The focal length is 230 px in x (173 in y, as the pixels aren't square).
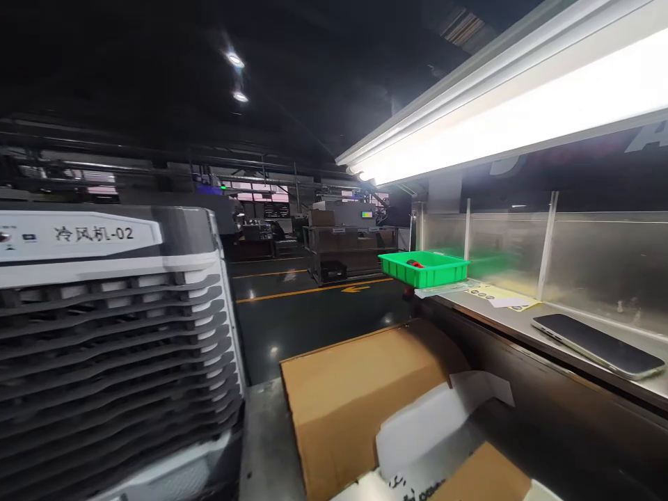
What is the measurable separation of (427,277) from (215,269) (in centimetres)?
51.7

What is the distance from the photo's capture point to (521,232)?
90.8cm

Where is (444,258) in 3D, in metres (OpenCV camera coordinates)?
(0.328, 0.033, 0.637)

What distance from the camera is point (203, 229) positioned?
24.37 inches

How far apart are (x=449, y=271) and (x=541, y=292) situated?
218mm

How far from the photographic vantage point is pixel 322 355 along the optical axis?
24.62 inches

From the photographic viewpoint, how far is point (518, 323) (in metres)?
0.303

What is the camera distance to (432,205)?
2.274 ft

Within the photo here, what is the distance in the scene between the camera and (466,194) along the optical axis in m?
0.552

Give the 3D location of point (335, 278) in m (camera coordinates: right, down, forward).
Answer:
(0.053, 0.612, 4.050)

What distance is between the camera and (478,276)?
0.541 metres

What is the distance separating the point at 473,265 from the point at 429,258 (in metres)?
0.183

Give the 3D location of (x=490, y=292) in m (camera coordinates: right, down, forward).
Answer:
(0.344, 0.130, 0.434)

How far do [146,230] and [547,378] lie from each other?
3.089 ft

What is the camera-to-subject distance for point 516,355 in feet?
1.501

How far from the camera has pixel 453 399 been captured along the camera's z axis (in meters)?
0.514
